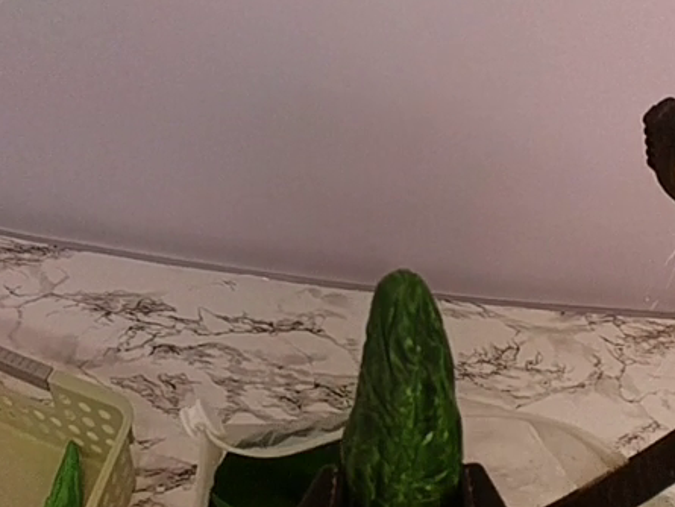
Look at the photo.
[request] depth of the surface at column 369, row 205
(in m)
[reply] 0.524 m
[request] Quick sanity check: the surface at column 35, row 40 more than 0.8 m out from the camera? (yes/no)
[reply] No
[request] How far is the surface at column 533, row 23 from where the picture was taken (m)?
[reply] 0.411 m
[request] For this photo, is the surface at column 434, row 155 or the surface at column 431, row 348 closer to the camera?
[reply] The surface at column 431, row 348
